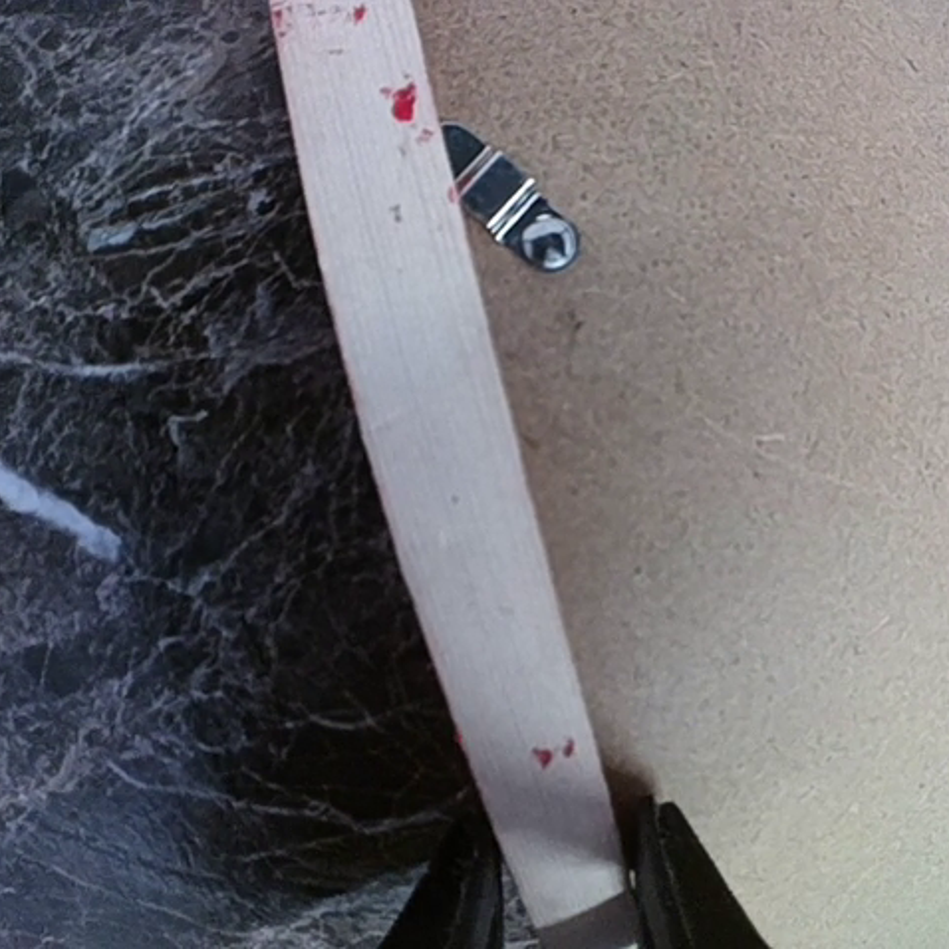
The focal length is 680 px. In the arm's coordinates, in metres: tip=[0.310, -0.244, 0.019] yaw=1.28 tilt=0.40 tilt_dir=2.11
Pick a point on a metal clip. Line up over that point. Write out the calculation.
Metal clip: at (501, 195)
Where the gripper would land: (568, 835)
Gap right in the picture ~ -0.007 m
Gap up in the picture ~ 0.091 m
Picture right, in the arm's axes = (cos(yaw), sin(yaw)) = (cos(1.28), sin(1.28)) = (0.287, 0.958)
Picture up, in the arm's axes = (-sin(yaw), cos(yaw)) = (-0.958, 0.287)
Move = gap right * picture right + gap up * picture up = -0.007 * (0.287, 0.958) + 0.091 * (-0.958, 0.287) = (-0.089, 0.019) m
Target = tip + move = (0.310, -0.244) + (-0.089, 0.019) = (0.221, -0.225) m
Distance to move = sqrt((-0.089)**2 + 0.019**2) = 0.091 m
Lined up to begin with (within 0.02 m)? 0.091 >= 0.02, so no
